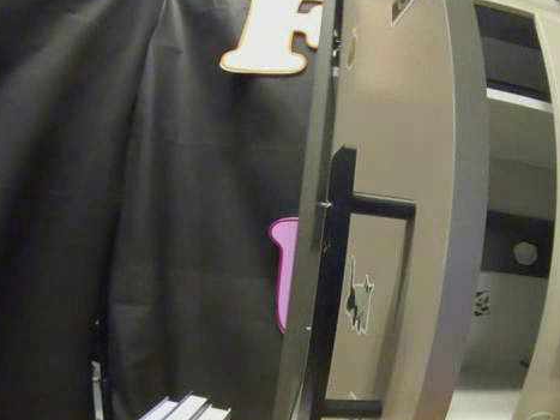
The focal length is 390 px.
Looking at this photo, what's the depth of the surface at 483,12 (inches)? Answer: 15.7 inches
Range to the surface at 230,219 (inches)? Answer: 29.0 inches
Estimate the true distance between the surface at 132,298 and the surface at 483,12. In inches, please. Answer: 31.6 inches
